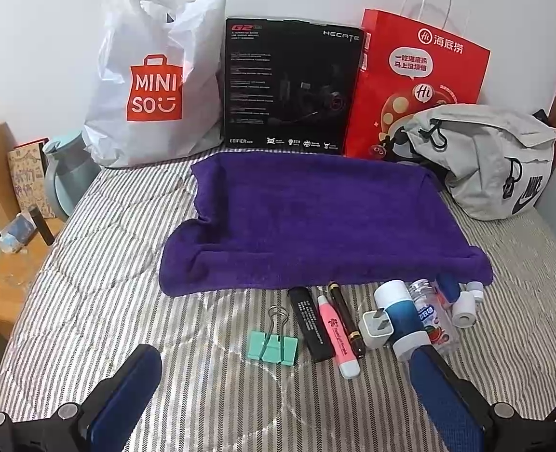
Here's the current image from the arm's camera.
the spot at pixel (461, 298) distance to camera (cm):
27
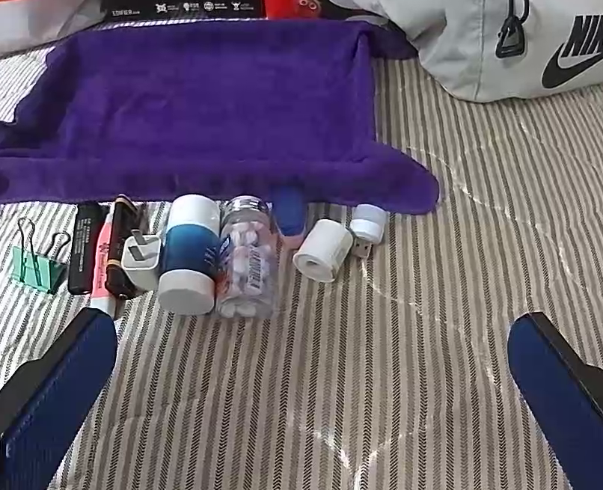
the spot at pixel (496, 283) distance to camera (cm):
30
